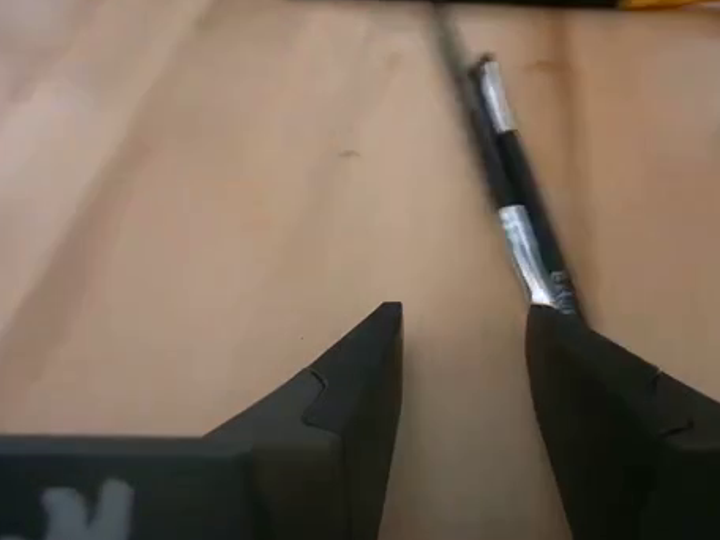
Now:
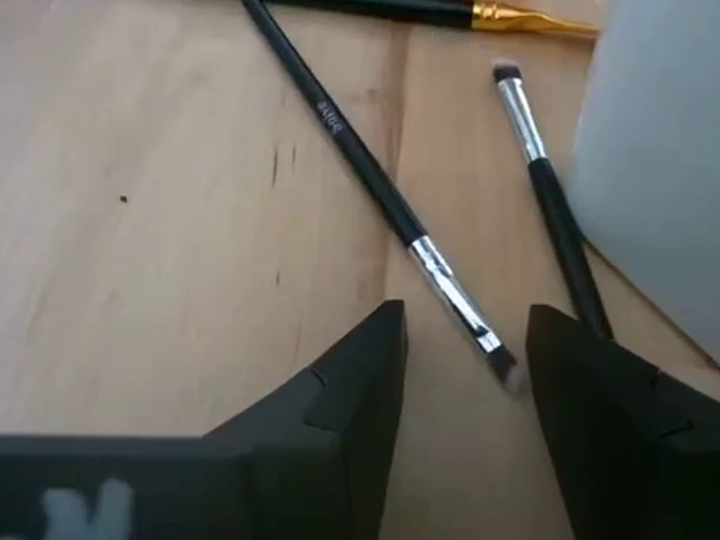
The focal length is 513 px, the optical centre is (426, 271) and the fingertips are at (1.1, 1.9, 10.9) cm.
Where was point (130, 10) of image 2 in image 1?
[325, 18]
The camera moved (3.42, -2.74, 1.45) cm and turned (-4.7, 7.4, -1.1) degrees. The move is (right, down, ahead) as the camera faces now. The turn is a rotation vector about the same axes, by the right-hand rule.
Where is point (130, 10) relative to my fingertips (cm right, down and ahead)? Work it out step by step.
Same point in image 1: (325, 18)
Lens distortion: small
Corrected for the turn = (325, 18) rotated by (4.7, -7.4, 1.1) degrees = (253, -50)
Shift in x = 253 - 130 = 123 px
Pixels from centre = 253 - 426 = -173 px
Depth = (focal length * move right - pixels from centre * move ahead) / shift = (513 * 3.42 - (-173) * 1.45) / 123 = (1754.46 - (-250.85)) / 123 = 2005.31 / 123 = 16.3 cm
Right of the camera = (x - centre x) * depth / focal length = (130 - 426) * 16.3 / 513 = -9.4 cm
Down from the camera = (y - centre y) * depth / focal length = (10 - 271) * 16.3 / 513 = -8.3 cm
Offset = (right, down, depth) - fingertips = (-9.4, -8.3, 16.3) - (1.1, 1.9, 10.9) = (-10.5, -10.2, 5.4) cm
Would closing now pinch that exact spot? no
